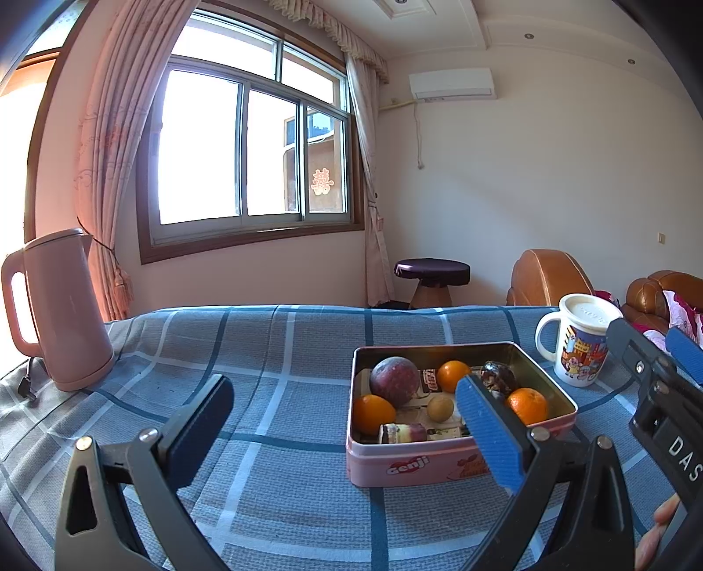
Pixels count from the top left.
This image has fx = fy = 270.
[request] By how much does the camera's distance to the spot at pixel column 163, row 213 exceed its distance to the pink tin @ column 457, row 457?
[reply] approx. 85.8 centimetres
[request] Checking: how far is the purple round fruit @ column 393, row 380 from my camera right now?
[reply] approx. 24.4 centimetres
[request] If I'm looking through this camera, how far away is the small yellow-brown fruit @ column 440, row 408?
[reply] approx. 23.2 centimetres
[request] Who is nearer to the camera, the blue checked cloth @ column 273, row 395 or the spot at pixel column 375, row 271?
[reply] the blue checked cloth @ column 273, row 395
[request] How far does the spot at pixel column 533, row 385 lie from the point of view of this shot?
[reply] approx. 23.2 centimetres
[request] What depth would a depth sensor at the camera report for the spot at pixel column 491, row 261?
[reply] approx. 212.4 centimetres
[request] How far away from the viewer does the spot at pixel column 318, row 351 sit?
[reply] approx. 34.0 centimetres
